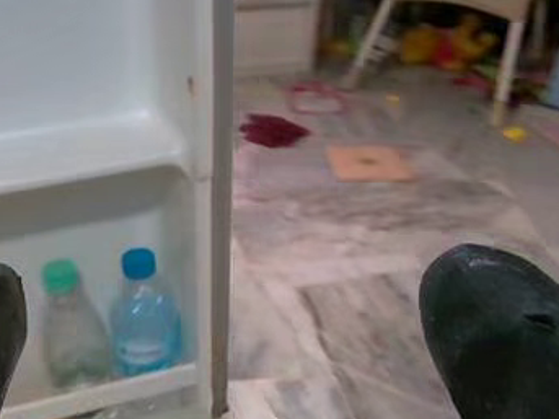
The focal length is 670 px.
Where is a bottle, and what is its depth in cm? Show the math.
Position in the image: (77, 348)
Edge pixels: (42, 329), (98, 316)
Span in pixels = √((98 − 42)² + (329 − 316)²) = 57 px
Actual span ≈ 5.3 cm
Depth = focal length × actual span ÷ span in pixels = 670 × 5.3 ÷ 57 = 62.3 cm
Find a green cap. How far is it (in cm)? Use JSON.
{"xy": [59, 273], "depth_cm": 55.2}
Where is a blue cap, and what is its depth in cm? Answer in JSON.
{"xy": [139, 261], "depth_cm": 57.0}
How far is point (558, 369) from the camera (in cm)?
7.0
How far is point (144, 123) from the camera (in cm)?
54.9
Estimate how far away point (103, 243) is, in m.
0.591
